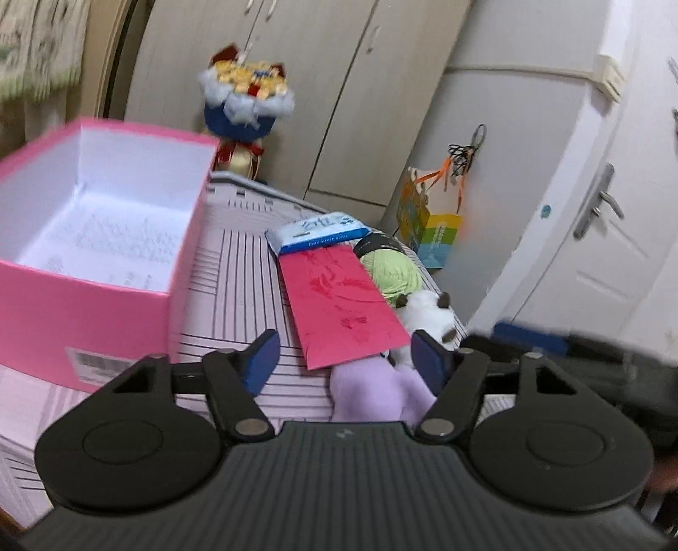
How far are the spot at (361,133) and the spot at (358,100) from each other? (Unit: inches) Just the number.
4.8
Determine whether the spot at (375,122) or the spot at (389,187) is closer to the camera.
spot at (375,122)
Please tell me the depth of the spot at (361,133) as seen from the camera. (Unit: inches) Just the number.
42.4
Does the spot at (394,105) sit beyond the 20 in mark from the camera? True or false?
True.
How far is the spot at (129,264) from the spot at (252,297)? (Unit: inches) Just the number.
5.4
Is the spot at (129,264) further away from the camera than the spot at (358,100)? True or false?
False.
